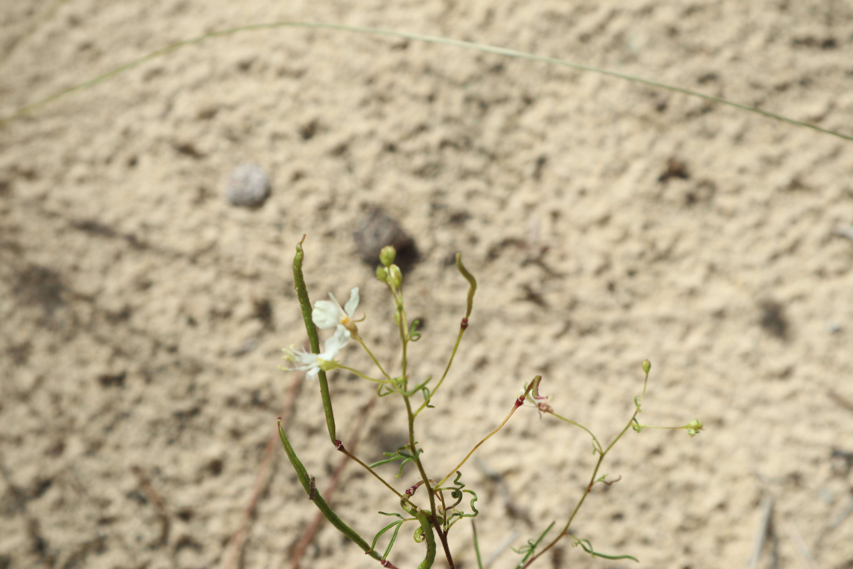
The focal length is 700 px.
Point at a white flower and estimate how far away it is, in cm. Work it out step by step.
Location: (320, 358)
Edge pixels: (288, 370), (349, 339)
Apparent size = √((349 - 288)² + (370 - 339)²) = 68 px
Actual size ≈ 1.3 cm
Depth = focal length × actual size / apparent size = 700 × 1.3 / 68 = 13.4 cm
